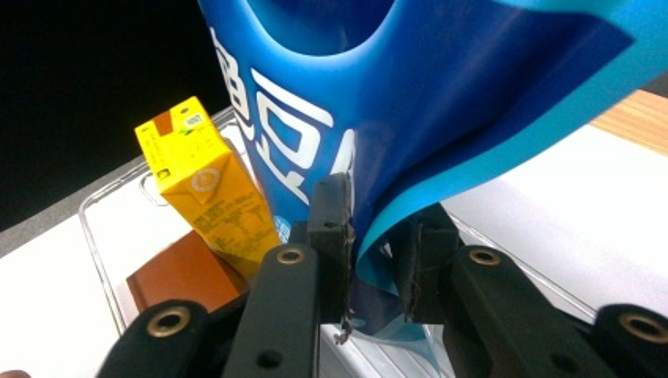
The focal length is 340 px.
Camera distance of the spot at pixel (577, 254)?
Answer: About 21.6 centimeters
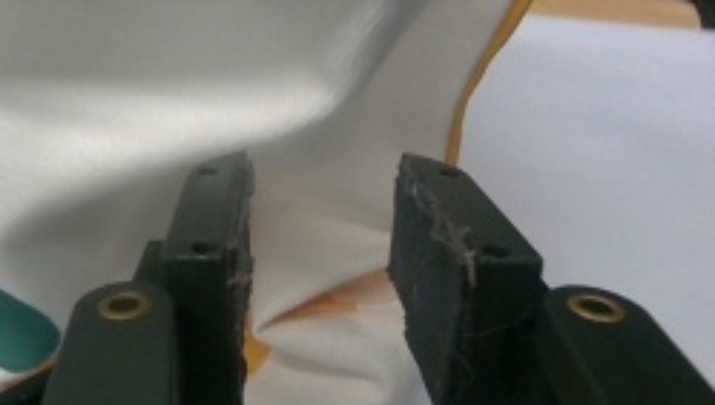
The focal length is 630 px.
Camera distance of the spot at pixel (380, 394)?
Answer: About 18.8 centimeters
